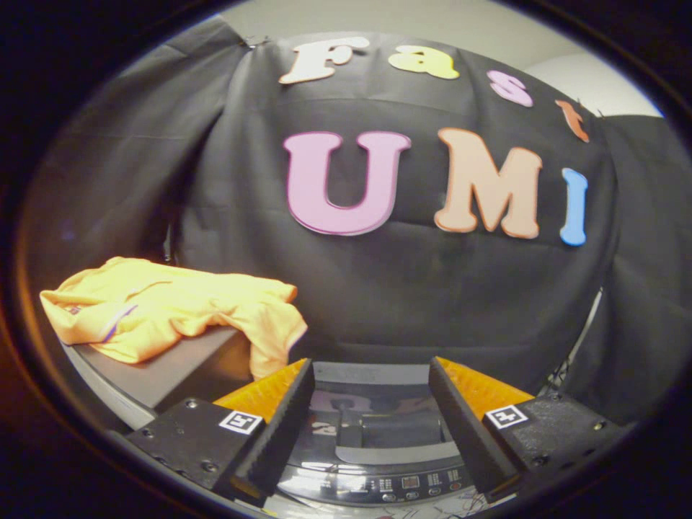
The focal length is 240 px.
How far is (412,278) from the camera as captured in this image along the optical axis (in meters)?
0.563

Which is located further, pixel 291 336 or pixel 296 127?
pixel 296 127

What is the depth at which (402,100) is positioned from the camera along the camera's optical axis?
19.82 inches

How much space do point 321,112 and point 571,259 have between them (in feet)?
3.068

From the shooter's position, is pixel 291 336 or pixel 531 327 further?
pixel 531 327

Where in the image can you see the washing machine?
(369, 461)

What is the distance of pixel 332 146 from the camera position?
543 millimetres

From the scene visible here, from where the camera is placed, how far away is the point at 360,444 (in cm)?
23.1

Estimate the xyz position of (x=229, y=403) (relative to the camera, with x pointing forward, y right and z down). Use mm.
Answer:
(80, -57, 74)

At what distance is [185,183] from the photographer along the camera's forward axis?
0.594m

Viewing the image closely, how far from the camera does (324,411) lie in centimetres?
30.3

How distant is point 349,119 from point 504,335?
845 millimetres

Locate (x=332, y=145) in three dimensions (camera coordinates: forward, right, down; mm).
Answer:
(543, -43, -336)

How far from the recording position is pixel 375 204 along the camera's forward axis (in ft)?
1.799

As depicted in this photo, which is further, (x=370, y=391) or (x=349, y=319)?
(x=349, y=319)

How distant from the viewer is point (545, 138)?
0.468m

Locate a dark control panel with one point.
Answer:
[405,486]

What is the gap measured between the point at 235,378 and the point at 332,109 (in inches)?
27.54

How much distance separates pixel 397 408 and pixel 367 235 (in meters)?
0.430

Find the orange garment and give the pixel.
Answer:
[174,309]
